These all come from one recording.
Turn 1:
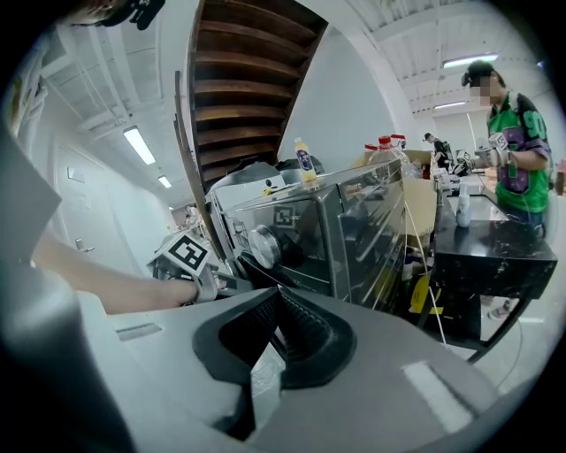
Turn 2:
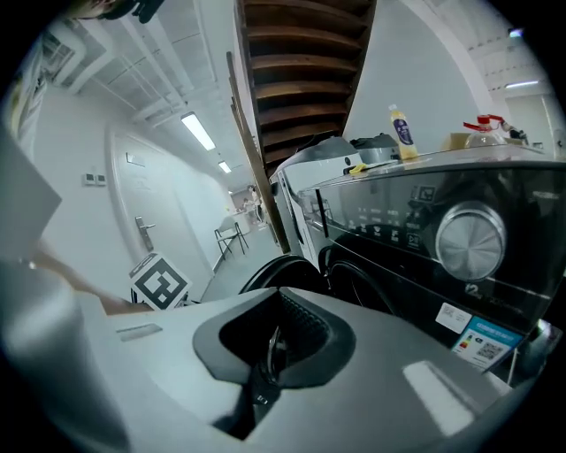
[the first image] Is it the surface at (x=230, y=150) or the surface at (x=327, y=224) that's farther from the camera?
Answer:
The surface at (x=230, y=150) sits farther back.
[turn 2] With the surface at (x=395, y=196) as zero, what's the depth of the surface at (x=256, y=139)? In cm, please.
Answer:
Around 129.0 cm deeper.
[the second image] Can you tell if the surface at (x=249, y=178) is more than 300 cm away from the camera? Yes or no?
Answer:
yes
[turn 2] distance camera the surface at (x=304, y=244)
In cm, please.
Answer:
About 91.7 cm.
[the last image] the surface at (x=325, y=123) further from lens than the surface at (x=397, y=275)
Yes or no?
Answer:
yes
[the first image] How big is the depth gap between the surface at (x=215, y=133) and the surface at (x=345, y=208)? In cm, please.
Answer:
Roughly 106.6 cm farther from the camera.
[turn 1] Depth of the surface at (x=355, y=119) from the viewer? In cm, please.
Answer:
It's 94.0 cm away.
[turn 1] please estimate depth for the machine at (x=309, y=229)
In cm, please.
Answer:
Roughly 12.4 cm from the viewpoint.
